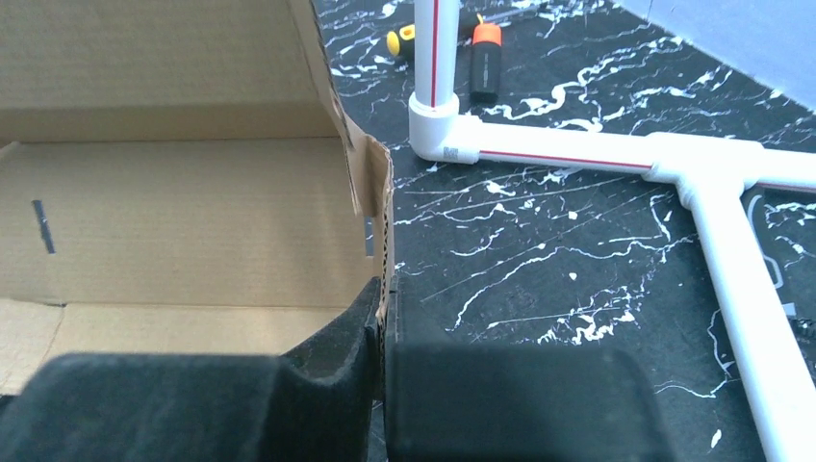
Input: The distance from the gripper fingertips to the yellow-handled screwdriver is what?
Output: Roughly 29.9cm.
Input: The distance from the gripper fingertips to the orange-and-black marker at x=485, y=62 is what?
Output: Roughly 28.9cm.
